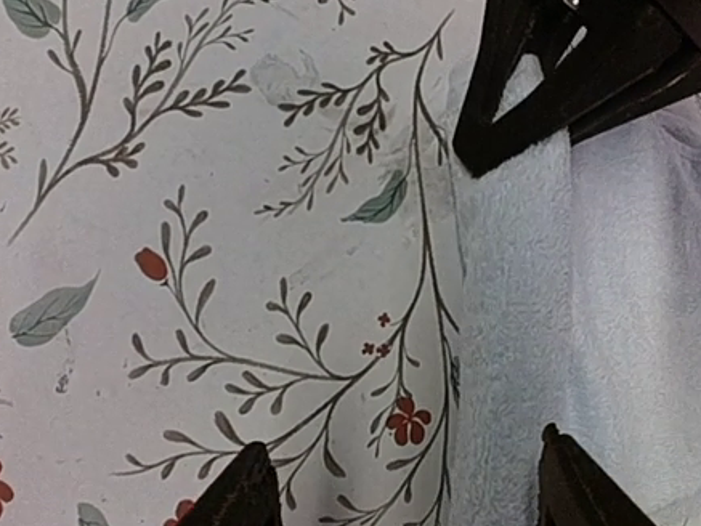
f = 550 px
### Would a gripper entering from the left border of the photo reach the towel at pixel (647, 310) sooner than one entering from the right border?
no

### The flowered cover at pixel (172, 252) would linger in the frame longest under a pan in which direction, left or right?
left

